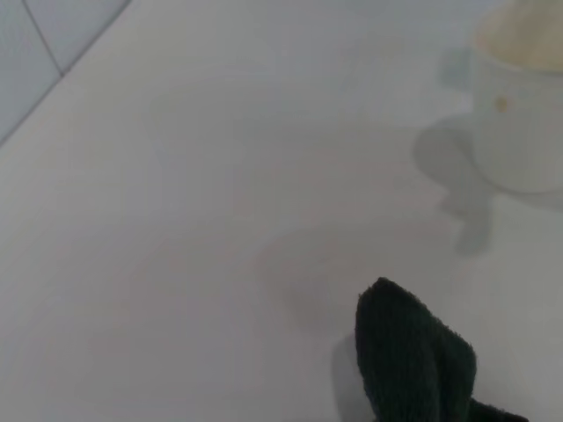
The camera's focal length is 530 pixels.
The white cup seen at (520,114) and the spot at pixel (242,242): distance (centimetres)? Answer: 15.2 centimetres.
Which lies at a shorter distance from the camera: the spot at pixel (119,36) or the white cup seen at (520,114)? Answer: The white cup seen at (520,114).
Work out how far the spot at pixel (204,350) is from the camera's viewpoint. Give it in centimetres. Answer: 25.2 centimetres.
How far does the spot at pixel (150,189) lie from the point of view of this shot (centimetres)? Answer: 33.7 centimetres.
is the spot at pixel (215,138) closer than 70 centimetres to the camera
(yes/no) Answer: Yes.
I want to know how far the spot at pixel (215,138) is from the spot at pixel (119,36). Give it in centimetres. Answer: 19.3 centimetres.
